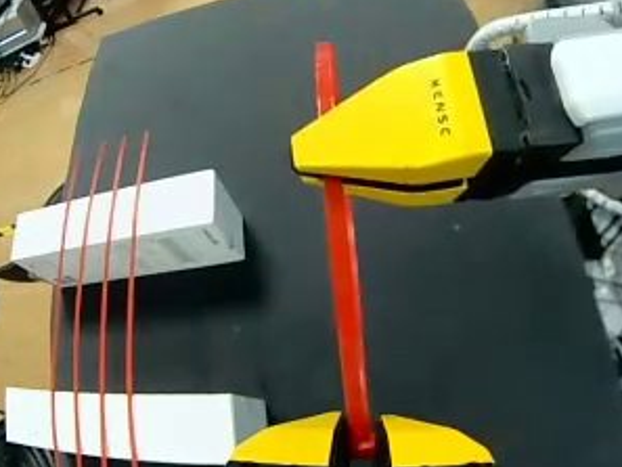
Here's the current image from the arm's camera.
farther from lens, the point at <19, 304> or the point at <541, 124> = the point at <19, 304>
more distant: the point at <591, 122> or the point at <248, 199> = the point at <248, 199>
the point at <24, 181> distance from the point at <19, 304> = 606 millimeters
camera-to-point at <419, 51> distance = 623 millimeters
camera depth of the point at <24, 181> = 1738 millimeters
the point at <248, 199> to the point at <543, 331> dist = 388 millimeters
